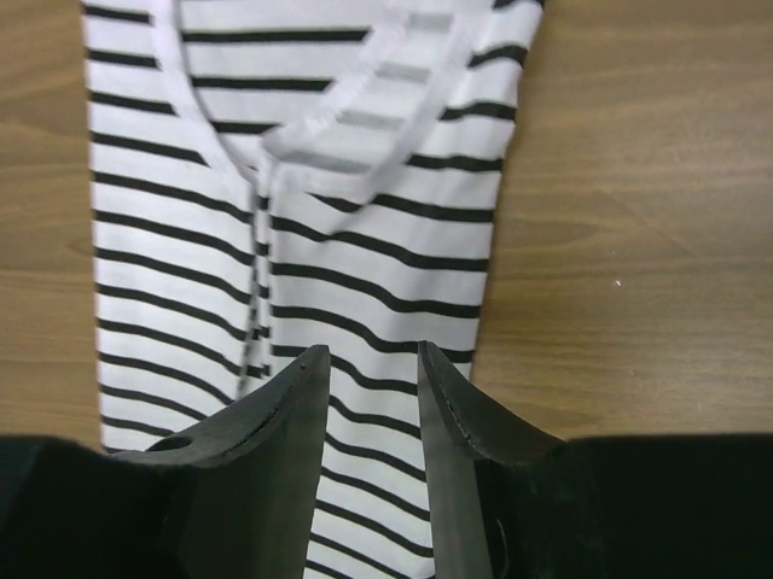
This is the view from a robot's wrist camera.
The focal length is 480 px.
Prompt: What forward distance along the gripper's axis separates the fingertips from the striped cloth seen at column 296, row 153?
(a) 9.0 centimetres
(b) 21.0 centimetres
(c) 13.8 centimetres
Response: a

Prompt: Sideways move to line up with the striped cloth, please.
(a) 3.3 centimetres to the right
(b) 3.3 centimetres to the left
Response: b

